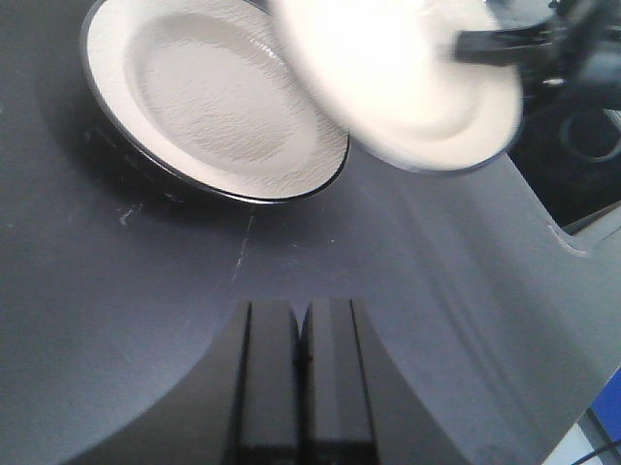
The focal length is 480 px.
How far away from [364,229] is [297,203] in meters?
0.07

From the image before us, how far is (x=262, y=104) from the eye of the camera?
1.331 feet

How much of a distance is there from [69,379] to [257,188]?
0.532ft

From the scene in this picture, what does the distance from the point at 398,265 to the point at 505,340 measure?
12.8cm

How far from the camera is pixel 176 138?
1.099ft

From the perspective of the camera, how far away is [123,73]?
0.33 meters

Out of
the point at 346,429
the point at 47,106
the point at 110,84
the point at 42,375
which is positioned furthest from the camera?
the point at 47,106

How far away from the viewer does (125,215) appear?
0.34 m

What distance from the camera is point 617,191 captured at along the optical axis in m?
0.91

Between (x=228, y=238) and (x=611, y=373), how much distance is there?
0.44 m

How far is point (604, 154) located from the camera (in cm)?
92.8

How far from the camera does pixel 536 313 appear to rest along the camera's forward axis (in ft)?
1.65

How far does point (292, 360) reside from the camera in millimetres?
90

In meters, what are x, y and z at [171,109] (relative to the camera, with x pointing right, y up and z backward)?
(-0.093, 0.074, -0.351)

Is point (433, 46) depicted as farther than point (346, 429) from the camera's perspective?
Yes

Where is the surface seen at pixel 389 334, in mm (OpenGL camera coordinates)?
(75, -103, -399)

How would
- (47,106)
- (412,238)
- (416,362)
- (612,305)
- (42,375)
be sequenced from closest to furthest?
(42,375) → (47,106) → (416,362) → (412,238) → (612,305)

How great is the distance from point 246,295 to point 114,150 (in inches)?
5.80

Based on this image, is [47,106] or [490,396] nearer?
[47,106]

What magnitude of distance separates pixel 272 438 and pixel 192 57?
368 millimetres

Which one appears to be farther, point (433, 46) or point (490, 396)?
point (490, 396)

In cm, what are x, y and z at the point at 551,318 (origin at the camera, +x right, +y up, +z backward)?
(26.7, -11.3, -51.1)

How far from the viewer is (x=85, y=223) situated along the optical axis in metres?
0.32
